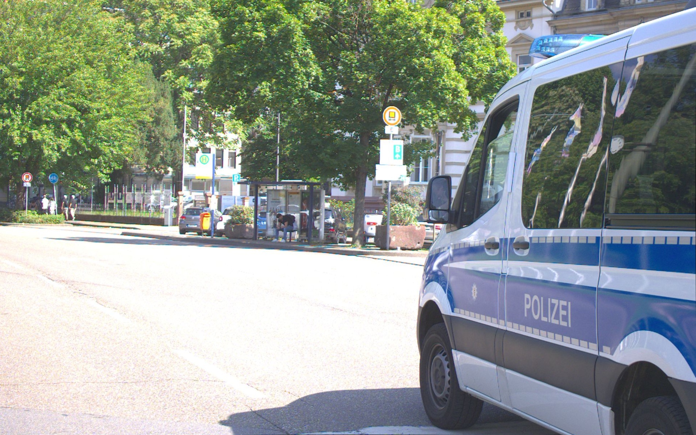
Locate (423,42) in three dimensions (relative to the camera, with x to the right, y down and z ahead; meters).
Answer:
(2.38, -5.15, 37.75)

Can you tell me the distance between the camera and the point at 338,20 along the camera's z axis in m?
40.9

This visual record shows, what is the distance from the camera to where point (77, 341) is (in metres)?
13.1

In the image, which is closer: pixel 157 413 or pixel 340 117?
pixel 157 413

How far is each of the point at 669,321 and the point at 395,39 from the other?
36.5 m

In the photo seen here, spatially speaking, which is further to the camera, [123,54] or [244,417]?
[123,54]

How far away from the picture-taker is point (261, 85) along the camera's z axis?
39.0 m

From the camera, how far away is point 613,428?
557 cm

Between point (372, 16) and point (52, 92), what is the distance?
3445 centimetres

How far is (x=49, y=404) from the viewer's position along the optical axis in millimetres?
9301

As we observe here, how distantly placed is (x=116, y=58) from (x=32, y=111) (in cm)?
874

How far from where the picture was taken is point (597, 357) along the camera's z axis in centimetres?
567

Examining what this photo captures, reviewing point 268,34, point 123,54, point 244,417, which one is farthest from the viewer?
point 123,54

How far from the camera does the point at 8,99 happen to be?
73069 millimetres

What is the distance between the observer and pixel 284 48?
38.7 metres

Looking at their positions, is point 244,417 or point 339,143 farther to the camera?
point 339,143

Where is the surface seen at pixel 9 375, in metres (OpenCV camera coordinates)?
(-2.89, 1.39, 10.66)

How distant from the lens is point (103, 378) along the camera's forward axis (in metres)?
10.5

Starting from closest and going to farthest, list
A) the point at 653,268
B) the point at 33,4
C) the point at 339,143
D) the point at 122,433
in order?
the point at 653,268 < the point at 122,433 < the point at 339,143 < the point at 33,4

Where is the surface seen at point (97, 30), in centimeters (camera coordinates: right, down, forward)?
(-1521, -1110, 7617)

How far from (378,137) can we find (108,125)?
35322 mm

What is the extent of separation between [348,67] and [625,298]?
38.5m

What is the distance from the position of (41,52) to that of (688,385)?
73.7 m
